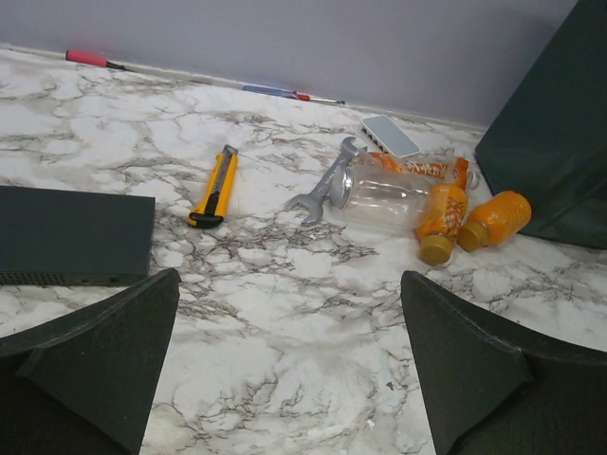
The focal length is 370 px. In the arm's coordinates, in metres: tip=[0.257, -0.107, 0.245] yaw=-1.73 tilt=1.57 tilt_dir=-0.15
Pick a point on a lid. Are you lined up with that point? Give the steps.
Lid: at (434, 251)
Where the gripper would land, going straight down: (223, 420)
Offset right in the picture ~ 0.238 m
Offset up in the picture ~ 0.211 m
Picture right, in the arm's axes = (cos(yaw), sin(yaw)) = (cos(-1.73), sin(-1.73)) = (-0.159, -0.987)
Picture up, in the arm's axes = (-sin(yaw), cos(yaw)) = (0.987, -0.159)
Move = offset right * picture right + offset up * picture up = 0.238 * (-0.159, -0.987) + 0.211 * (0.987, -0.159) = (0.170, -0.268) m
Target = tip + move = (0.257, -0.107) + (0.170, -0.268) = (0.427, -0.375) m
Distance to move = sqrt(0.170**2 + (-0.268)**2) = 0.317 m
Lined up (within 0.02 m)? 0.317 >= 0.02, so no
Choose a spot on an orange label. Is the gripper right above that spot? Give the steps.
Orange label: at (448, 208)
Where the gripper would land, going straight down: (223, 420)
Offset right in the picture ~ 0.253 m
Offset up in the picture ~ 0.265 m
Picture right, in the arm's axes = (cos(yaw), sin(yaw)) = (cos(-1.73), sin(-1.73)) = (-0.159, -0.987)
Picture up, in the arm's axes = (-sin(yaw), cos(yaw)) = (0.987, -0.159)
Move = offset right * picture right + offset up * picture up = 0.253 * (-0.159, -0.987) + 0.265 * (0.987, -0.159) = (0.221, -0.292) m
Target = tip + move = (0.257, -0.107) + (0.221, -0.292) = (0.478, -0.399) m
Distance to move = sqrt(0.221**2 + (-0.292)**2) = 0.366 m
Lined up (within 0.02 m)? 0.366 >= 0.02, so no
